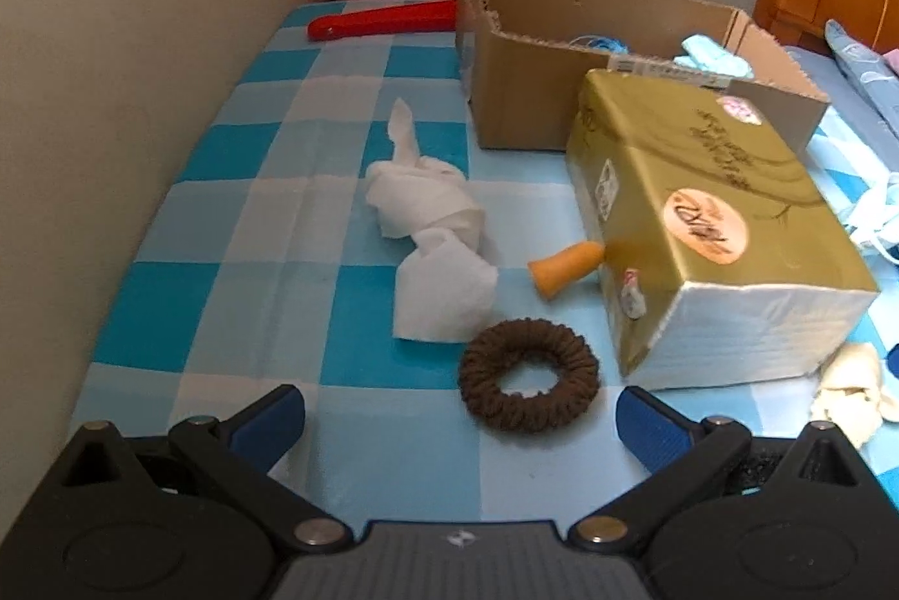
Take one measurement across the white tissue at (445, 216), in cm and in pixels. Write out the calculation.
Physical size: about 4.2 cm
Edges: (381, 230), (482, 209)
Size in the image = sqrt((482 - 381)^2 + (230 - 209)^2) = 103 px
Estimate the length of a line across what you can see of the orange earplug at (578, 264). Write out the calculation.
Physical size: about 3.0 cm
Edges: (534, 282), (604, 255)
Size in the image = sqrt((604 - 534)^2 + (282 - 255)^2) = 75 px
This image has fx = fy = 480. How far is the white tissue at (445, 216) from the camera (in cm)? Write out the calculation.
Depth = focal length * physical size / size in the image = 480 * 4.2 / 103 = 19.6 cm
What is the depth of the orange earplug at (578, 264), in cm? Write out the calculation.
Depth = focal length * physical size / size in the image = 480 * 3.0 / 75 = 19.2 cm
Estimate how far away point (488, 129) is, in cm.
24.2
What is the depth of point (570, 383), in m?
0.15
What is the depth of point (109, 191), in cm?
17.2
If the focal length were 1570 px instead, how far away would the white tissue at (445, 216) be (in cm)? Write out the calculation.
Depth = focal length * physical size / size in the image = 1570 * 4.2 / 103 = 64.0 cm
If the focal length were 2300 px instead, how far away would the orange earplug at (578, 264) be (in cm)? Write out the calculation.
Depth = focal length * physical size / size in the image = 2300 * 3.0 / 75 = 92.0 cm
